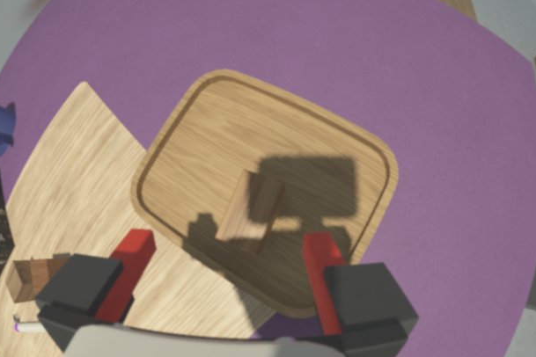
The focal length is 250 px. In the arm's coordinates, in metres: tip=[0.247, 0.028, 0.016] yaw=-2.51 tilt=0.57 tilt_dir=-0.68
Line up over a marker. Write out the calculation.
Marker: pixel (29, 327)
Spot straight below the gripper: (244, 240)
Gap right in the picture ≈ -0.282 m
Gap up in the picture ≈ -0.135 m
Picture right, in the arm's axes = (cos(yaw), sin(yaw)) = (cos(-2.51), sin(-2.51)) = (-0.807, -0.590)
Picture up, in the arm's axes = (-sin(yaw), cos(yaw)) = (0.590, -0.807)
Move = gap right × picture right + gap up × picture up = -0.282 × (-0.807, -0.590) + (-0.135) × (0.590, -0.807) = (0.148, 0.275) m
Goal = tip + move = (0.247, 0.028) + (0.148, 0.275) = (0.395, 0.303) m
Distance to move = √(0.148² + 0.275²) = 0.312 m
Lined up already (within 0.02 m)? 0.312 ≥ 0.02, so no
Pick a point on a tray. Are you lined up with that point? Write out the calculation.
Tray: pixel (278, 145)
Spot straight below the gripper: (244, 240)
Gap right in the picture ≈ 0.019 m
Gap up in the picture ≈ 0.070 m
Picture right, in the arm's axes = (cos(yaw), sin(yaw)) = (cos(-2.51), sin(-2.51)) = (-0.807, -0.590)
Picture up, in the arm's axes = (-sin(yaw), cos(yaw)) = (0.590, -0.807)
Move = gap right × picture right + gap up × picture up = 0.019 × (-0.807, -0.590) + 0.070 × (0.590, -0.807) = (0.026, -0.068) m
Goal = tip + move = (0.247, 0.028) + (0.026, -0.068) = (0.273, -0.040) m
Distance to move = √(0.026² + (-0.068)²) = 0.073 m
Lined up (within 0.02 m)? 0.073 ≥ 0.02, so no
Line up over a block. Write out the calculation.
Block: pixel (21, 282)
Spot straight below the gripper: (244, 240)
Gap right in the picture ≈ -0.252 m
Gap up in the picture ≈ -0.066 m
Picture right, in the arm's axes = (cos(yaw), sin(yaw)) = (cos(-2.51), sin(-2.51)) = (-0.807, -0.590)
Picture up, in the arm's axes = (-sin(yaw), cos(yaw)) = (0.590, -0.807)
Move = gap right × picture right + gap up × picture up = -0.252 × (-0.807, -0.590) + (-0.066) × (0.590, -0.807) = (0.164, 0.202) m
Goal = tip + move = (0.247, 0.028) + (0.164, 0.202) = (0.411, 0.230) m
Distance to move = √(0.164² + 0.202²) = 0.260 m
Lined up already (within 0.02 m)? 0.260 ≥ 0.02, so no
